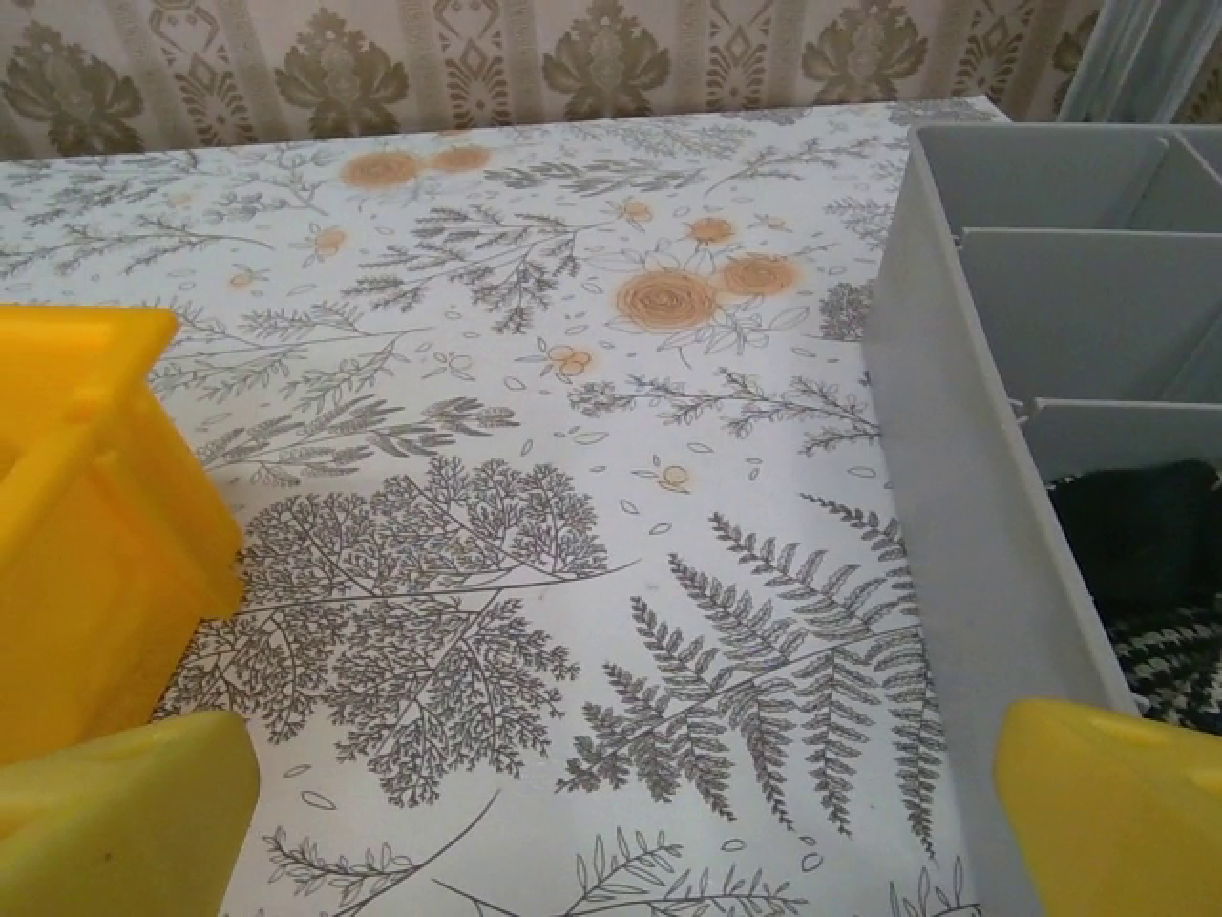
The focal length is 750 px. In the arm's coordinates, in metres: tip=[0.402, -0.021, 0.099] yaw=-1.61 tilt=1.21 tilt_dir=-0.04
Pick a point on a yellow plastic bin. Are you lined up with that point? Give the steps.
Yellow plastic bin: pixel (121, 539)
Spot straight below the gripper: (634, 916)
Error right in the picture ≈ -0.106 m
Error up in the picture ≈ 0.060 m
Picture right, in the arm's axes = (cos(yaw), sin(yaw)) = (cos(-1.61), sin(-1.61)) = (-0.039, -0.999)
Picture up, in the arm's axes = (-sin(yaw), cos(yaw)) = (0.999, -0.039)
Move = error right × picture right + error up × picture up = -0.106 × (-0.039, -0.999) + 0.060 × (0.999, -0.039) = (0.064, 0.104) m
Goal = tip + move = (0.402, -0.021) + (0.064, 0.104) = (0.466, 0.083) m
Distance to move = √(0.064² + 0.104²) = 0.122 m
Lined up (within 0.02 m)? 0.122 ≥ 0.02, so no
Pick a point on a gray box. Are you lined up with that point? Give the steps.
Gray box: pixel (1045, 323)
Spot straight below the gripper: (634, 916)
Error right in the picture ≈ 0.117 m
Error up in the picture ≈ 0.125 m
Picture right, in the arm's axes = (cos(yaw), sin(yaw)) = (cos(-1.61), sin(-1.61)) = (-0.039, -0.999)
Picture up, in the arm's axes = (-sin(yaw), cos(yaw)) = (0.999, -0.039)
Move = error right × picture right + error up × picture up = 0.117 × (-0.039, -0.999) + 0.125 × (0.999, -0.039) = (0.120, -0.122) m
Goal = tip + move = (0.402, -0.021) + (0.120, -0.122) = (0.522, -0.143) m
Distance to move = √(0.120² + (-0.122)²) = 0.171 m
Lined up (within 0.02 m)? 0.171 ≥ 0.02, so no
